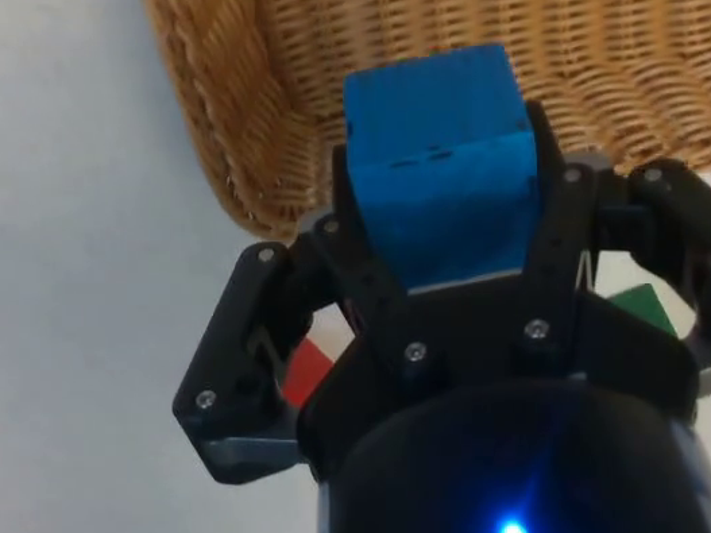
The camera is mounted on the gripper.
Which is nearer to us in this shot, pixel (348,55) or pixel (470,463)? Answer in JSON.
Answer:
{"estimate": "pixel (470,463)"}
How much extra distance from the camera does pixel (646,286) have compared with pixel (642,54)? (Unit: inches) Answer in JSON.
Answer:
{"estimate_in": 4}
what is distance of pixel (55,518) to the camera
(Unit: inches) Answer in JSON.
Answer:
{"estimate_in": 23}
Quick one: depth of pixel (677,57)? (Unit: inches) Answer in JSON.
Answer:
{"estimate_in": 14}
